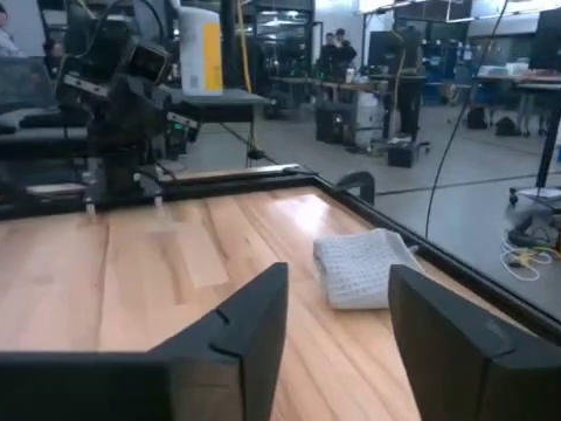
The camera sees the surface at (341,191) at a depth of 0.71 m.
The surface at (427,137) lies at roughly 4.86 m from the camera.
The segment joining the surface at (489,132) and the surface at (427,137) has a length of 0.99 m.
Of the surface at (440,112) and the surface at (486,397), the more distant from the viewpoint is the surface at (440,112).
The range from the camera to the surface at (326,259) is 0.40 m.
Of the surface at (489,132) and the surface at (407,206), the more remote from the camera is the surface at (489,132).
